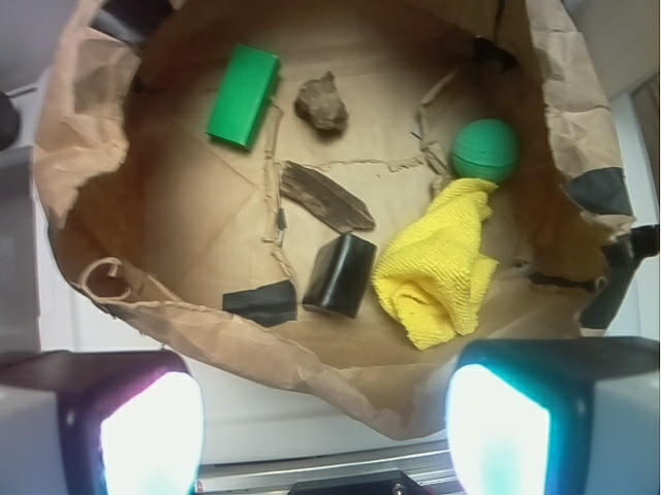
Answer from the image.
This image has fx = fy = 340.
**What's farther from the viewpoint: the point at [590, 331] or the point at [82, 99]? Reply in plain English.**
The point at [82, 99] sits farther back.

**Would you say the point at [165, 48] sits under 10 centimeters away from the camera?**
No

**Can you tell how far the point at [264, 111] is from the camera? A rough figure will do. Reply in plain English.**
23 centimeters from the camera.

**what is distance of the point at [266, 305] to the camera
A rough figure will do. Reply in plain English.**
22 centimeters, roughly.

**For this image, is the point at [322, 95] less than 9 centimeters away from the camera?**
No

**camera to the point at [140, 231] distance pls
A rough figure will do. Reply in plain English.**
Close to 22 centimeters.

